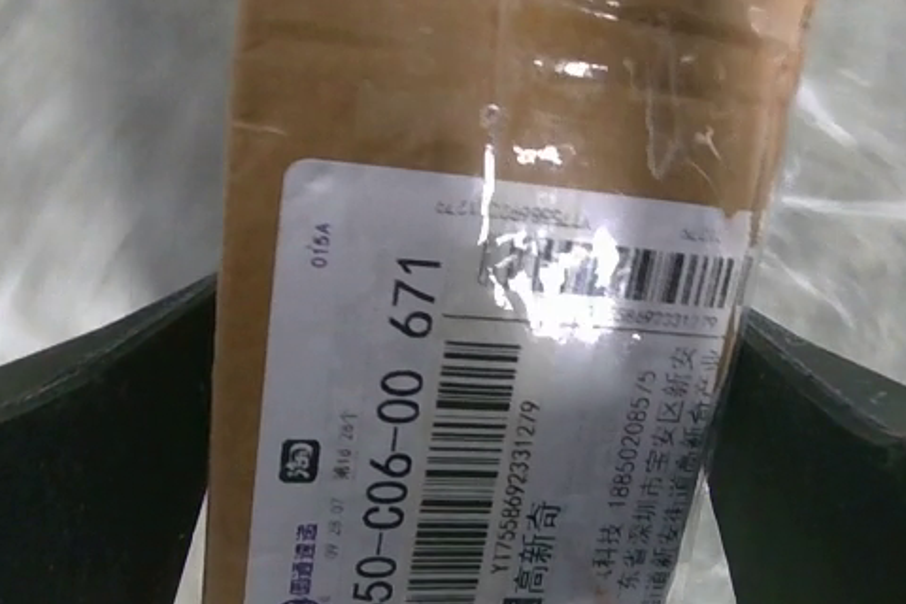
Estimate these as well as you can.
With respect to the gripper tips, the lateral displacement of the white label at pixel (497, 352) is 7 mm to the right.
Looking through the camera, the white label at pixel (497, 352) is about 98 mm away.
